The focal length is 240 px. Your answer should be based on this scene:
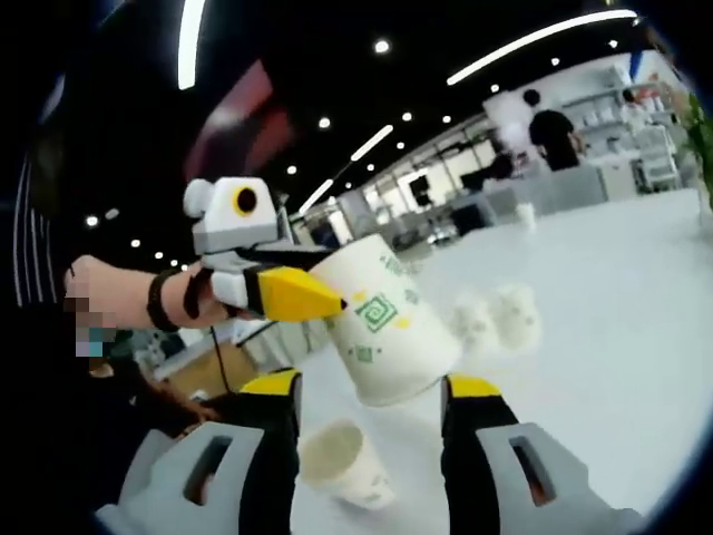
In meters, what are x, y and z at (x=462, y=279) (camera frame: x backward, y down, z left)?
(-0.645, 0.024, -0.271)

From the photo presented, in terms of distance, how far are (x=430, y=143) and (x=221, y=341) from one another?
5.413m

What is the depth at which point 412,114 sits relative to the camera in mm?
3644

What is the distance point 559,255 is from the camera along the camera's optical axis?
453 mm

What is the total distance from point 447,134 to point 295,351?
5509 mm

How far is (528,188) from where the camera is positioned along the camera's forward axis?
845 mm

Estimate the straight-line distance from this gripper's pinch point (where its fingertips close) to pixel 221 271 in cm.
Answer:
12.3

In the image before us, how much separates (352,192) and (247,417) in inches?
221.42

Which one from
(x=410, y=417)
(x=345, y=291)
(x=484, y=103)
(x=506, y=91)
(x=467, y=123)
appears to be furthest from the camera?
(x=467, y=123)

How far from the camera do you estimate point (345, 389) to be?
1.306ft

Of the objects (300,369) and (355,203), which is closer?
(300,369)

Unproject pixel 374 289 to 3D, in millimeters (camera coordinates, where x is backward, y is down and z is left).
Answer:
(-113, 9, -3)

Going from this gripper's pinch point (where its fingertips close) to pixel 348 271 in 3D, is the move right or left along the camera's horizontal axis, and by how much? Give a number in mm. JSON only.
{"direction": "left", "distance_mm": 21}

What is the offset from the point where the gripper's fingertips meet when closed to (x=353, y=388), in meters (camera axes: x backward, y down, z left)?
(-0.266, 0.159, 0.039)

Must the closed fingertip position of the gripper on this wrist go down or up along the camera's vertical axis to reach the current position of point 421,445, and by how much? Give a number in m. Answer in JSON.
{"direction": "down", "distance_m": 0.151}

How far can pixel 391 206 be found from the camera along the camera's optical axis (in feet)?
17.431

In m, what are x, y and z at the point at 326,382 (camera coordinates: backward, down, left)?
(-0.446, 0.232, 0.086)

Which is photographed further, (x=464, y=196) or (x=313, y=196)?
(x=313, y=196)

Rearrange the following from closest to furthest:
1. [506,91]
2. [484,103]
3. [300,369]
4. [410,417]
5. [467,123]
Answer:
[410,417], [300,369], [506,91], [484,103], [467,123]

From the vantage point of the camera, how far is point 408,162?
200.44 inches

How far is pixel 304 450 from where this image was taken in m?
0.168

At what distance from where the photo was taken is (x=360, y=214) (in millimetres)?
5364

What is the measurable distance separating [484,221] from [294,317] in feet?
13.921

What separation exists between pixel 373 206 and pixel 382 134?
180.1 cm

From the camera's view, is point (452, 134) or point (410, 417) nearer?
point (410, 417)

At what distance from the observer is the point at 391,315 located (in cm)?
11.1

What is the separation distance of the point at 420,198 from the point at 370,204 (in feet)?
4.208
